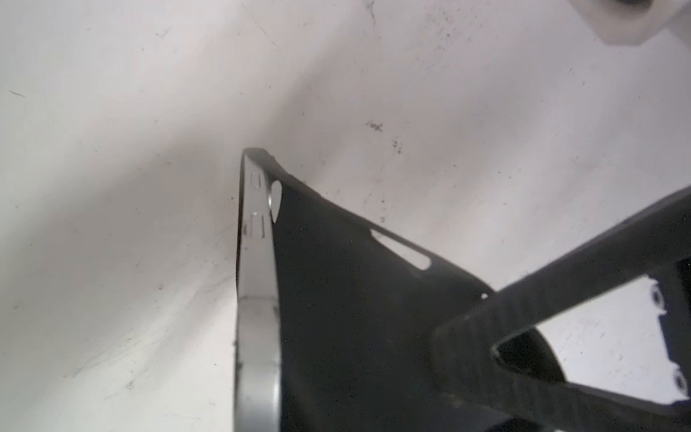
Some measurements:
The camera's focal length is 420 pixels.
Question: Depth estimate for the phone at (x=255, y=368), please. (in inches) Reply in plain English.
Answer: From where the picture was taken, the phone at (x=255, y=368) is about 2.7 in away.

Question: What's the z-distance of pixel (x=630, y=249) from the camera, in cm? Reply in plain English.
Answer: From the viewpoint of this photo, pixel (x=630, y=249) is 10.5 cm away.

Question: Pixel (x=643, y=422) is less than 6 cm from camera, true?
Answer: no

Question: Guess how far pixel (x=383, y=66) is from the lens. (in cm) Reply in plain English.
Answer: Looking through the camera, pixel (x=383, y=66) is about 27.6 cm away.

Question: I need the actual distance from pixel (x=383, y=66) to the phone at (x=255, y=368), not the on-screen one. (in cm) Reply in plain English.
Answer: As the crow flies, pixel (x=383, y=66) to the phone at (x=255, y=368) is 23.7 cm.

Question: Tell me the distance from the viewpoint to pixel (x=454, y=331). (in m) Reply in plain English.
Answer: Pixel (x=454, y=331) appears at a camera distance of 0.117 m.

